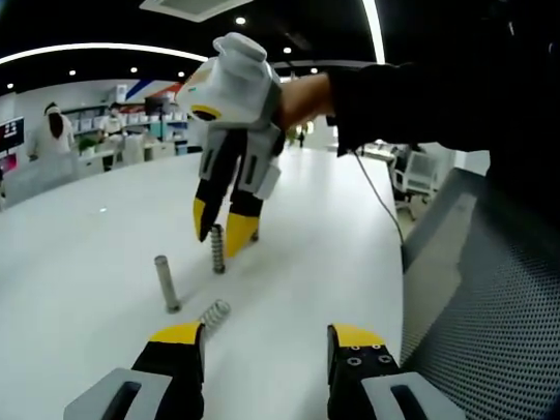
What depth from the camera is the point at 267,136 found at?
0.619ft

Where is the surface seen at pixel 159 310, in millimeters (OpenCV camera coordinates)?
(-114, 95, 170)

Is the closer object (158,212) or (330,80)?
(330,80)

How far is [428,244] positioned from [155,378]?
0.363 m

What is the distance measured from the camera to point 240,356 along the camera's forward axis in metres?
0.140

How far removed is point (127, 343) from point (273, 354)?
0.125 meters

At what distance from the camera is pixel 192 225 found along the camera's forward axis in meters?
0.355

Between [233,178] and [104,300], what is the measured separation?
0.201m

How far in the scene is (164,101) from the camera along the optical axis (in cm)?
327.5

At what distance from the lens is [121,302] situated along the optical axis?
0.167 metres

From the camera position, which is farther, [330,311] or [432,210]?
[432,210]

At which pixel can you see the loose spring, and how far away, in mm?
(214,313), 175 mm

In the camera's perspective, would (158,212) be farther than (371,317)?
Yes

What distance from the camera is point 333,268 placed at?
0.264m

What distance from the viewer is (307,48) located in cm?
355.4

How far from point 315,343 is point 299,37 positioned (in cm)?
453.7

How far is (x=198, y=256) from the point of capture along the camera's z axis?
0.268 metres

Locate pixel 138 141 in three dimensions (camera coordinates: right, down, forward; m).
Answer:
(-1.818, -0.923, 2.312)
